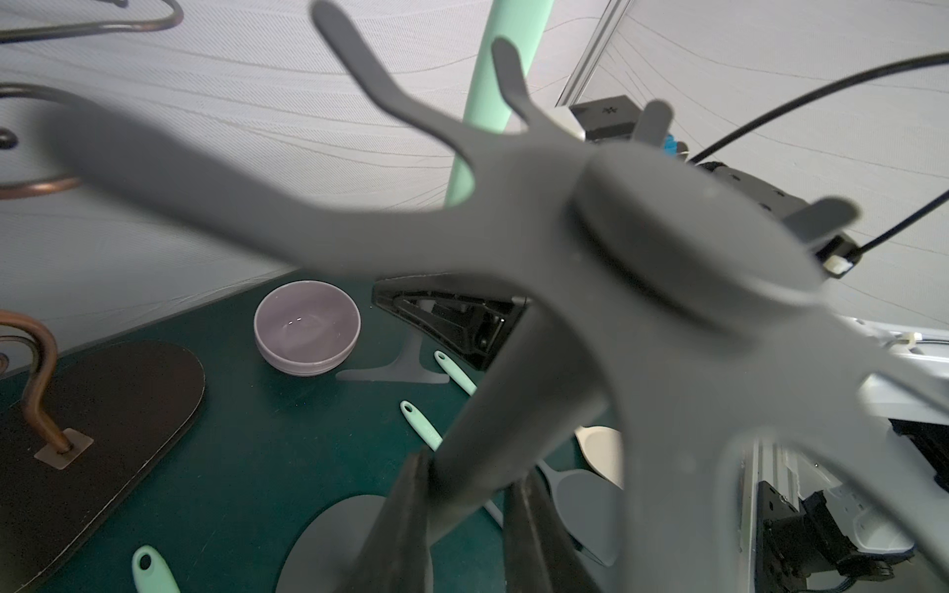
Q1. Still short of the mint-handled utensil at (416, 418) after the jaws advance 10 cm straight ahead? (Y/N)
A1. Y.

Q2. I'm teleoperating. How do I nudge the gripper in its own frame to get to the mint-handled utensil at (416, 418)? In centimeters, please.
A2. 6.6 left / 24.1 down / 24.3 forward

